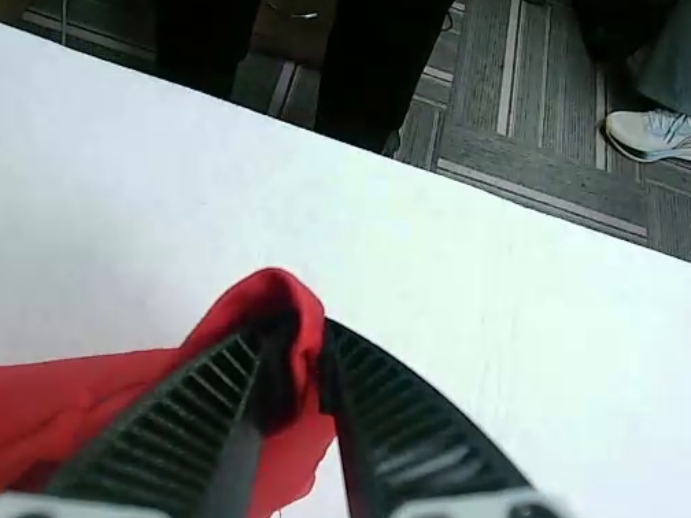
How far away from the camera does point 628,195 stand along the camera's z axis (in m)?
1.271

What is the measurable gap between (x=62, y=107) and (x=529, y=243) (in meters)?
0.242

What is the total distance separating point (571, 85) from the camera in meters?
1.373

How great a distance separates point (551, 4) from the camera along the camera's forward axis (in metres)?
1.471

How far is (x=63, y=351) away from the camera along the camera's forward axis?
24.8cm

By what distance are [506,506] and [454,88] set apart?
1288mm

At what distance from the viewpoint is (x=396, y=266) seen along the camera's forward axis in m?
0.300

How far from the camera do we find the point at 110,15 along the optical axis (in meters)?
1.193

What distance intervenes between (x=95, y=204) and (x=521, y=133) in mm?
1133

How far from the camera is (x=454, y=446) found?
0.303 ft

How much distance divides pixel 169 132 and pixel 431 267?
0.145m

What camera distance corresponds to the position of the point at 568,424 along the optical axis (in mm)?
287

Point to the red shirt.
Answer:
[36, 421]

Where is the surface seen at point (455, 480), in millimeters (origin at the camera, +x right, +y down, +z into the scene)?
(15, 30, 86)

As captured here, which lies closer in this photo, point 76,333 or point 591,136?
point 76,333

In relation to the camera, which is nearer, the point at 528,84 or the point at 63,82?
the point at 63,82

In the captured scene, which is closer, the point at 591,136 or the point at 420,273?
the point at 420,273

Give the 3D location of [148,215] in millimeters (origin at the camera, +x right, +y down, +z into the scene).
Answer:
(-90, -20, 280)
